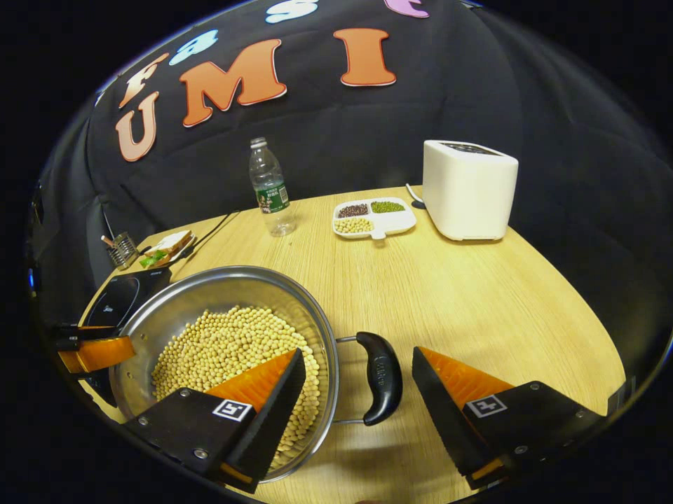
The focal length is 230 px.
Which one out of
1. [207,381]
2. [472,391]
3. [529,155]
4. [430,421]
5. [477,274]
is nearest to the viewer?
[472,391]

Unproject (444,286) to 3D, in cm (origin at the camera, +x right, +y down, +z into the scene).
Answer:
(13.5, 4.9, 25.8)

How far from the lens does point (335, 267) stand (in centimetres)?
33.1

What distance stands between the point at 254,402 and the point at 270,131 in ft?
2.21

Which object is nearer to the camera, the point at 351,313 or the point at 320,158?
the point at 351,313

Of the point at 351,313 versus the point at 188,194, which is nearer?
the point at 351,313

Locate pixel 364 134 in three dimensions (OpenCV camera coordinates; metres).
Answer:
(0.073, -0.379, 0.553)

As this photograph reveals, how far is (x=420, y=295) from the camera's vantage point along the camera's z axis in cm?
25.3

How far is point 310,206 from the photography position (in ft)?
1.87

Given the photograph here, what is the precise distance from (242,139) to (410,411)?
2.456ft

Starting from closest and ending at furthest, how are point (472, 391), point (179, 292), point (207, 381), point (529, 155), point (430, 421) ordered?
point (472, 391) → point (430, 421) → point (207, 381) → point (179, 292) → point (529, 155)

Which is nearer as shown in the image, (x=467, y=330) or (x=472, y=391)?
(x=472, y=391)

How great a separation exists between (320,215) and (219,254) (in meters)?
0.24

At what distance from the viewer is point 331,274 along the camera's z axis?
12.56 inches

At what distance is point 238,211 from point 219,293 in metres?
0.48

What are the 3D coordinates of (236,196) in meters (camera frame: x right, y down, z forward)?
(-0.324, -0.204, 0.659)

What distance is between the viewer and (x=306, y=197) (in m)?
0.67

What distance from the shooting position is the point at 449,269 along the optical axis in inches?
11.15

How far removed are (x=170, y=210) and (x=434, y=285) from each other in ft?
2.94

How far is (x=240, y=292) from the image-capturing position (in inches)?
9.47

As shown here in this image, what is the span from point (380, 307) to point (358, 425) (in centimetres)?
15.2

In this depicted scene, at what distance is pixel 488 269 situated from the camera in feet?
0.87

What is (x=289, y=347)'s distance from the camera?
7.82 inches
